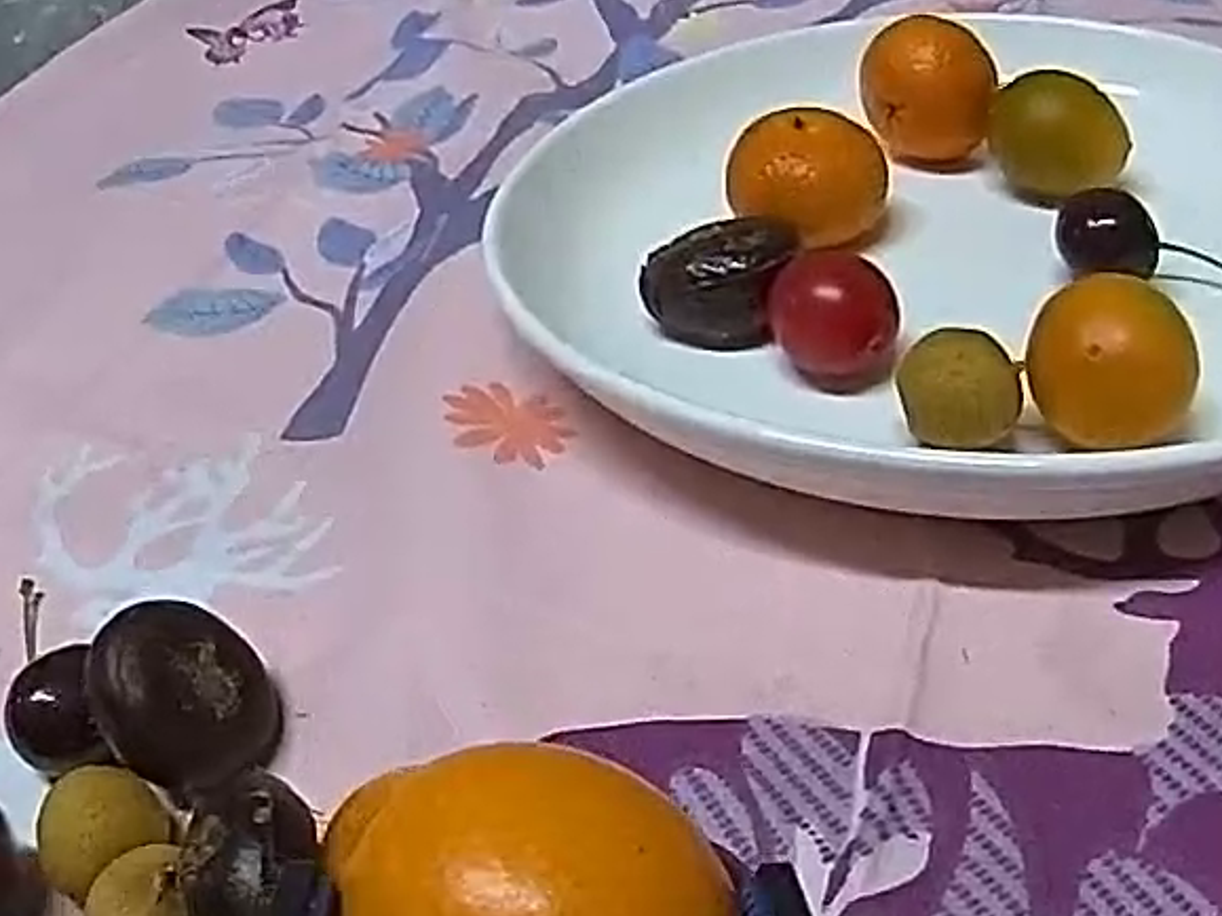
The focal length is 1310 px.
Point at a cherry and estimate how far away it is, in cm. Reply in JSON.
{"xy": [832, 311], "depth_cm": 28.2}
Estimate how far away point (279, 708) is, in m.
0.257
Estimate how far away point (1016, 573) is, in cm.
24.7
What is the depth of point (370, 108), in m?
0.496
